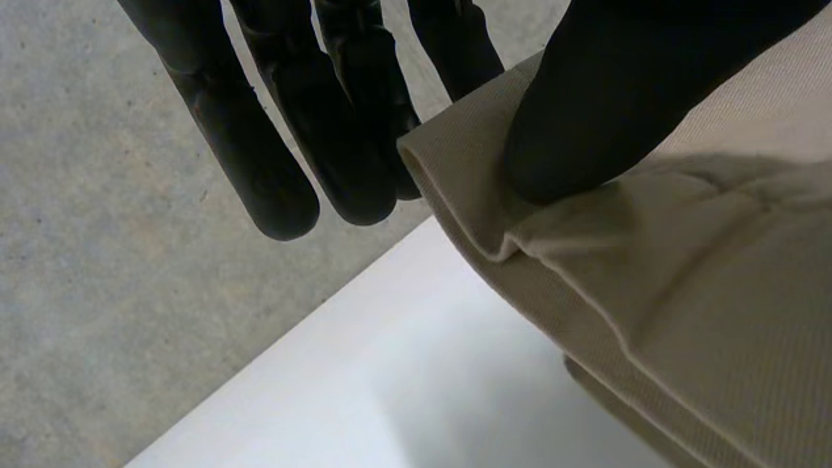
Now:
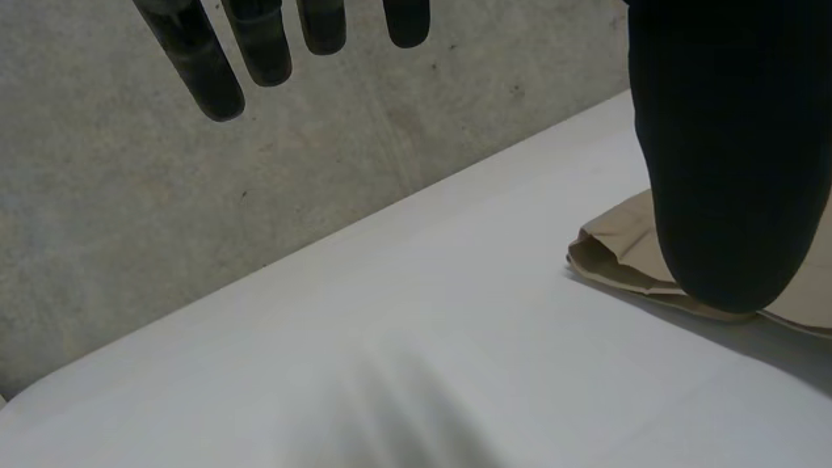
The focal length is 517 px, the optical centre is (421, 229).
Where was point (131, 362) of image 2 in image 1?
out of view
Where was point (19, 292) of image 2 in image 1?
[22, 403]
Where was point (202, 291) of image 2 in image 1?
[252, 351]
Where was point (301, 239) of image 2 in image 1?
[363, 255]
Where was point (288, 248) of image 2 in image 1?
[348, 270]
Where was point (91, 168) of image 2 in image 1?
[70, 222]
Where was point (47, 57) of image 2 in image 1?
out of view
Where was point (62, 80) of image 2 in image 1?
[3, 114]
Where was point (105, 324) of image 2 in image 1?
[140, 419]
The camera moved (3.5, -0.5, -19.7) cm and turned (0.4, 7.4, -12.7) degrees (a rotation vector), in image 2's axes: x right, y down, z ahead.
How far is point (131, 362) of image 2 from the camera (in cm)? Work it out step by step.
Match in image 1: out of view, so can't triangulate
Estimated depth ≈ 57.9 cm
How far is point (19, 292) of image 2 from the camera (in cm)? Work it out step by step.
Match in image 1: (22, 403)
Lens distortion: small
With the camera's turn undone = (22, 403) rotated by (-0.4, -7.4, 12.7) degrees = (-132, 317)
Disparity in x = -132 - 19 = -151 px
Pixels from centre = -132 - 421 = -553 px
Depth = (focal length · move right - pixels from centre · move ahead) / disparity = (517 · 3.5 - (-553) · (-19.7)) / (-151) = (1809.5 - 10894.1) / (-151) = -9084.6 / (-151) = 60.2 cm
